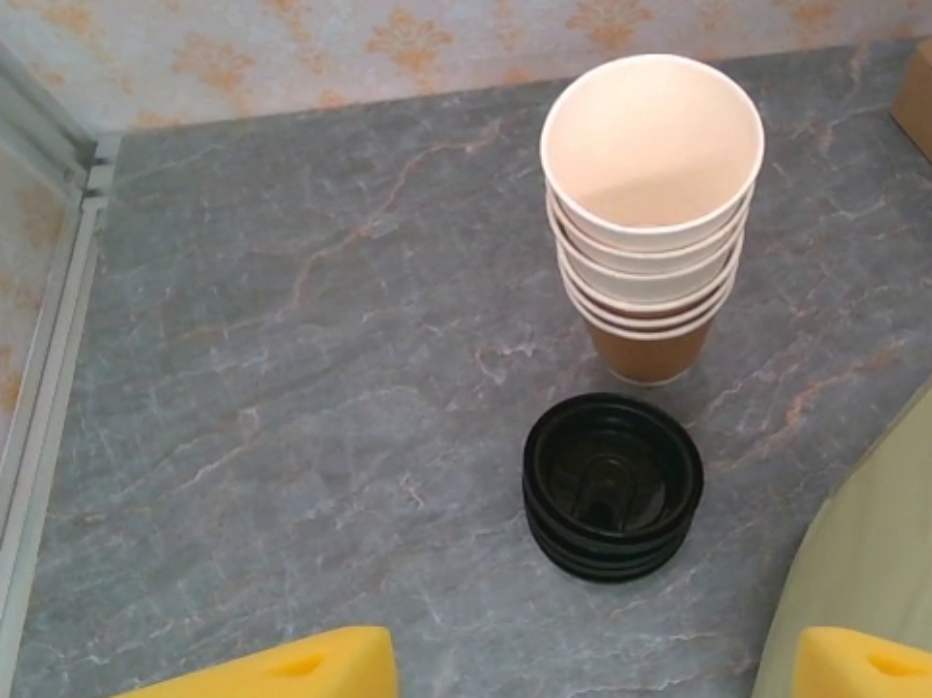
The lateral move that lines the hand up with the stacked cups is 1.0 inches right.
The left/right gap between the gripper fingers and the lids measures 0.4 inches right.
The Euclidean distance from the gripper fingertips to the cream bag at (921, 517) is 5.5 inches.
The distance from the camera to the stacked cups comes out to 14.0 inches.
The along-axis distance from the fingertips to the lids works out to 10.0 inches.
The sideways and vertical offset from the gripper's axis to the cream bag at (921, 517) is 3.5 inches right and 1.9 inches down.
